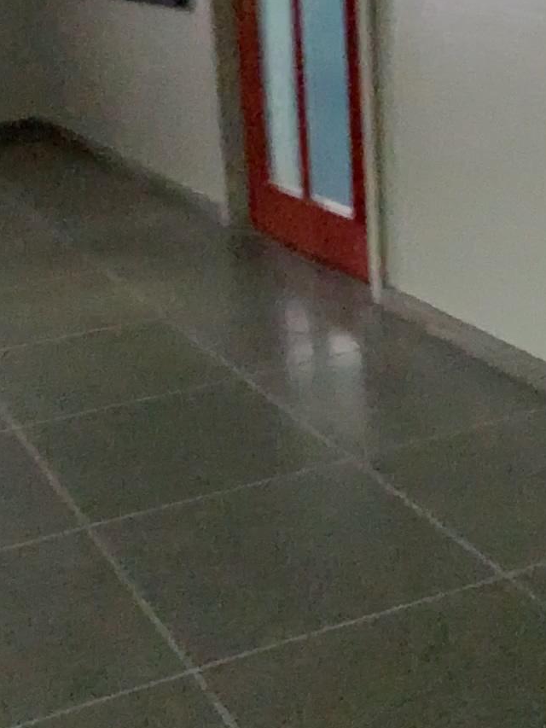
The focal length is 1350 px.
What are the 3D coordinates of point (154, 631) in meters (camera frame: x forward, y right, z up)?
(2.68, -0.23, -0.53)

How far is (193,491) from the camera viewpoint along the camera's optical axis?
3.25 meters

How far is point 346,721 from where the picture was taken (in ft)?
7.74

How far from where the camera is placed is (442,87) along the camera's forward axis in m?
3.88

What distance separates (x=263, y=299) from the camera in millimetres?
4624

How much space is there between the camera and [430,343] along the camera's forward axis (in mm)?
4075

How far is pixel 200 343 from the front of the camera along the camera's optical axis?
4.23m

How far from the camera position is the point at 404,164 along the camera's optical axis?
4.20 metres

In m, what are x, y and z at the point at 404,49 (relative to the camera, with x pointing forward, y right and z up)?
(4.06, 0.40, 0.95)

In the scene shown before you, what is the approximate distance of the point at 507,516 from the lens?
303cm

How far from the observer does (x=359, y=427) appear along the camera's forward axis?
11.6 feet

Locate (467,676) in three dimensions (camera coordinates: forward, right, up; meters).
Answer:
(2.46, 0.35, -0.56)
